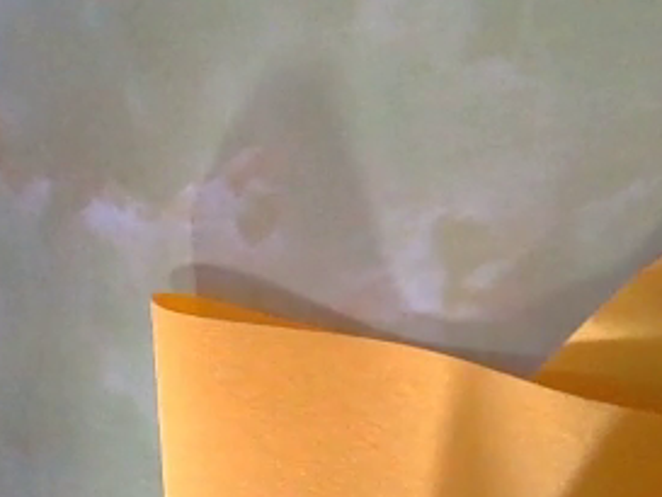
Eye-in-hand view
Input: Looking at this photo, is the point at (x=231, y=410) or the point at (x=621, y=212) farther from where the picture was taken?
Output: The point at (x=231, y=410)
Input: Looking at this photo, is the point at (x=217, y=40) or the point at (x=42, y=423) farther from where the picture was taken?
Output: The point at (x=42, y=423)
